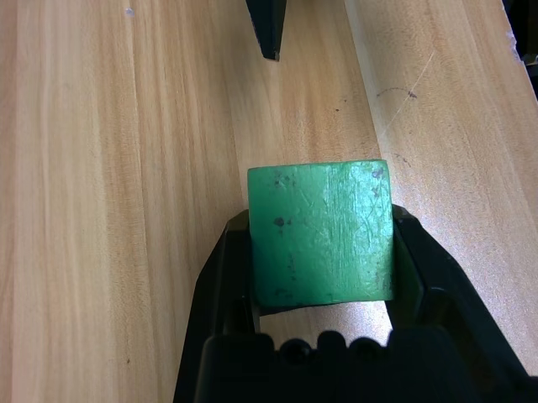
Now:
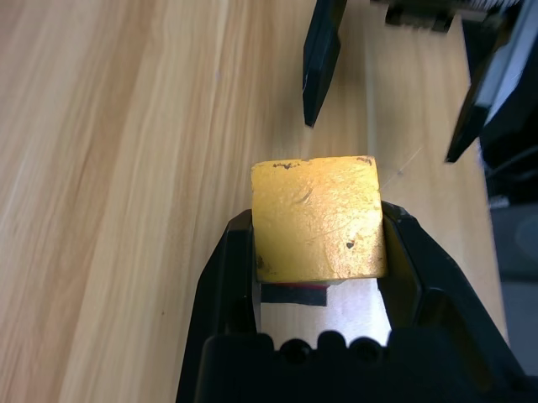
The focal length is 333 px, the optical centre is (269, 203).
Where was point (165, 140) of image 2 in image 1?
[78, 120]
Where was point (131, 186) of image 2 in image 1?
[45, 195]
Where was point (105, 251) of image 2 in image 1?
[29, 293]
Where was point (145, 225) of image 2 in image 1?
[76, 245]
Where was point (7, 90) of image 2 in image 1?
out of view
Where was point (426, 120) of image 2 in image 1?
[433, 13]
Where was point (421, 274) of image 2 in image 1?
on the gripper
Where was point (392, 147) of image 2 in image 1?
[393, 61]
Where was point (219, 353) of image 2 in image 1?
on the gripper
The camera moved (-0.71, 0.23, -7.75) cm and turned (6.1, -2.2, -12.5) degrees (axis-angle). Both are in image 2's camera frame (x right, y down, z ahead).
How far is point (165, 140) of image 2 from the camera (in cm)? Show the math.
Match in image 1: (78, 120)
Lens distortion: small
Without the rotation = (78, 120) rotated by (-6.1, 2.2, 12.5) degrees = (117, 122)
Parallax in x = 117 - 165 = -48 px
Pixels from centre = 117 - 269 = -152 px
Depth = (focal length * move right - pixels from centre * move ahead) / parallax = (333 * (-0.71) - (-152) * (-7.75)) / (-48) = (-236.43 - 1178) / (-48) = -1414.43 / (-48) = 29.5 cm
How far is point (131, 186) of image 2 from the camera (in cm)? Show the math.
Match in image 1: (45, 195)
Lens distortion: small
Without the rotation = (45, 195) rotated by (-6.1, 2.2, 12.5) degrees = (67, 184)
Parallax in x = 67 - 131 = -64 px
Pixels from centre = 67 - 269 = -202 px
Depth = (focal length * move right - pixels from centre * move ahead) / parallax = (333 * (-0.71) - (-202) * (-7.75)) / (-64) = (-236.43 - 1565.5) / (-64) = -1801.93 / (-64) = 28.2 cm
